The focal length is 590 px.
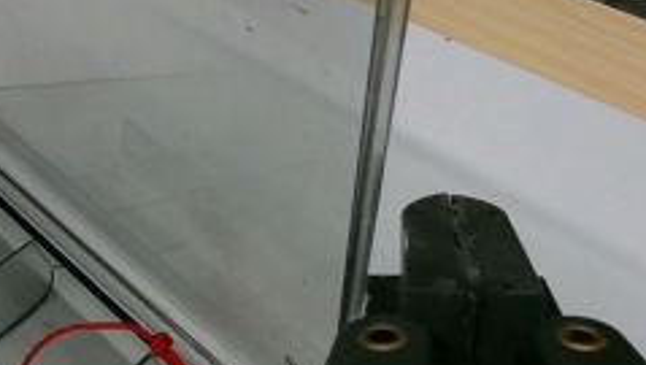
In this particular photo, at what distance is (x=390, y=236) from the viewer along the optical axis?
0.21 metres

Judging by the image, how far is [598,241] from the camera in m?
0.19

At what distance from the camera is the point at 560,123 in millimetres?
231

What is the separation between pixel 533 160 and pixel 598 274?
5.3 cm

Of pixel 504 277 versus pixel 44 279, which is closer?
pixel 504 277

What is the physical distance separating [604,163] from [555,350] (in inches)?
6.80

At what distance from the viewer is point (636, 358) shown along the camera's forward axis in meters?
0.06

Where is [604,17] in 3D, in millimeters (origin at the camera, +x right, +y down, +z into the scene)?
(153, -90, 306)

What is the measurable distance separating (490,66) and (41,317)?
19.9cm

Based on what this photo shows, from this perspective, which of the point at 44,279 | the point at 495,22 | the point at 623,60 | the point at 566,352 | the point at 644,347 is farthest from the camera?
the point at 495,22

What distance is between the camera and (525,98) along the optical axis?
242 millimetres

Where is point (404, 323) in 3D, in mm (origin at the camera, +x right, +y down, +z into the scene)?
(10, 17, 72)

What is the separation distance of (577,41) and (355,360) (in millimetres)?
280

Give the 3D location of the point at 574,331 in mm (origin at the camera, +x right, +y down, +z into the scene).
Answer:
(31, 18, 69)

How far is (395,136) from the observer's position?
0.778 feet

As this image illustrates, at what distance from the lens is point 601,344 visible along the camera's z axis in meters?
0.07

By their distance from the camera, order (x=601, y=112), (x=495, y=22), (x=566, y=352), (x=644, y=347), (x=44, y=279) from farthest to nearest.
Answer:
(x=495, y=22)
(x=601, y=112)
(x=44, y=279)
(x=644, y=347)
(x=566, y=352)

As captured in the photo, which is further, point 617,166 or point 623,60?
point 623,60

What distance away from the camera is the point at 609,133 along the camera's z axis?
0.22m

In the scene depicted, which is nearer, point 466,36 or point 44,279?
point 44,279

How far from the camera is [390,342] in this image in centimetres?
6.9

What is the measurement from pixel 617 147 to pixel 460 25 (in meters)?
0.12
